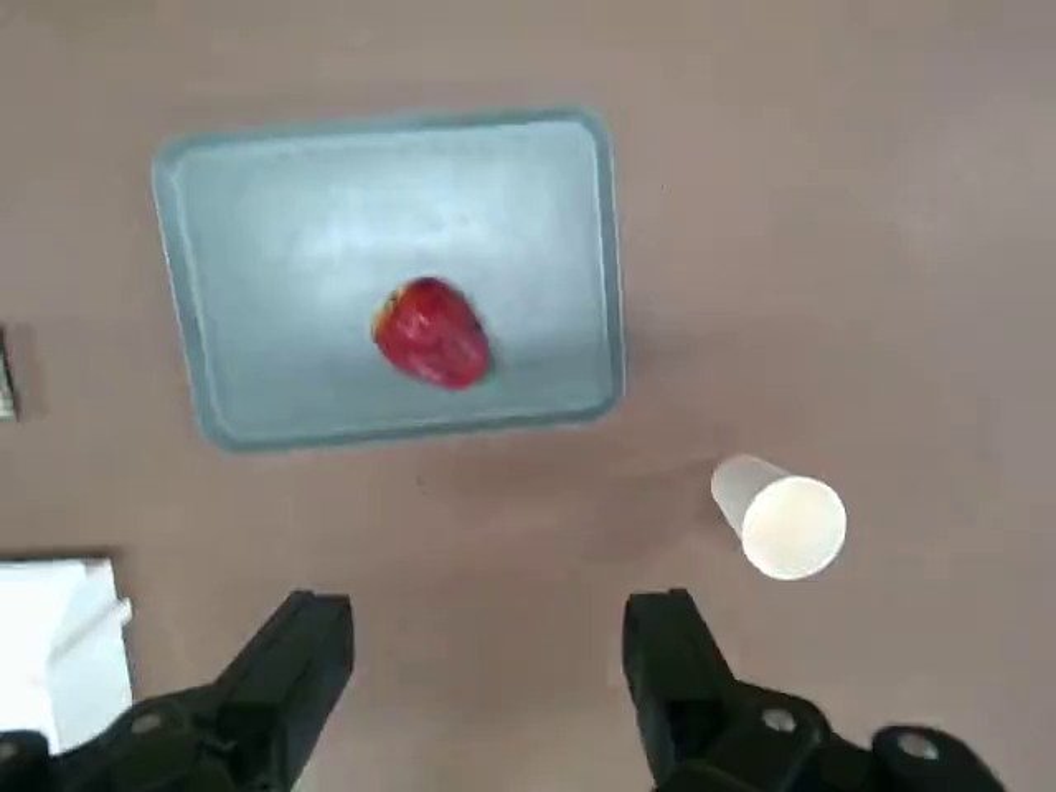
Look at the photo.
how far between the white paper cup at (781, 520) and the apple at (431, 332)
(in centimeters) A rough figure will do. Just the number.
29

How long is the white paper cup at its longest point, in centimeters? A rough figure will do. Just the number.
10

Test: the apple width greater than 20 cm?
nope

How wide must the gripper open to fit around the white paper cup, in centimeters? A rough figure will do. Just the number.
7

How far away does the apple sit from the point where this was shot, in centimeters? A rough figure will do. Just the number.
46

